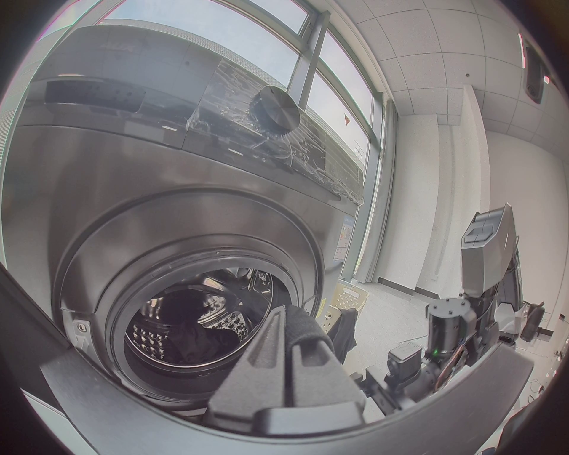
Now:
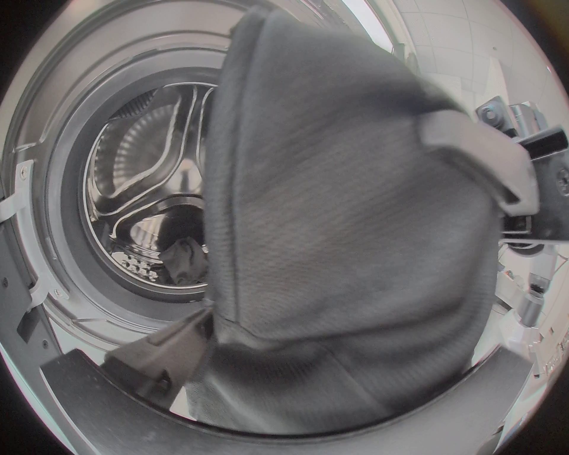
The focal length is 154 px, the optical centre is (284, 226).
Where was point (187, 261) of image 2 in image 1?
[194, 342]
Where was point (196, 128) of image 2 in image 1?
hidden
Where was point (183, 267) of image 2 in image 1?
[191, 348]
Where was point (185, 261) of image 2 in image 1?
[192, 342]
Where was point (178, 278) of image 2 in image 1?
[188, 356]
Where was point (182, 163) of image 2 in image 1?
hidden
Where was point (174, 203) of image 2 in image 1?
[178, 288]
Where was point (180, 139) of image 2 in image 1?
hidden
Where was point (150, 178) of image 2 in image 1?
hidden
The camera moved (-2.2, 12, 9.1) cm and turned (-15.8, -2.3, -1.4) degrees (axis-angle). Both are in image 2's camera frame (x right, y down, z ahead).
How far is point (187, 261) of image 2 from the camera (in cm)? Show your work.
Same point in image 1: (194, 342)
Lens distortion: too large to triangulate
Depth by eye ~ 27.4 cm
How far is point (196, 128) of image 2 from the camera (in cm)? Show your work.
Same point in image 1: hidden, so can't triangulate
Depth by eye ~ 29.4 cm
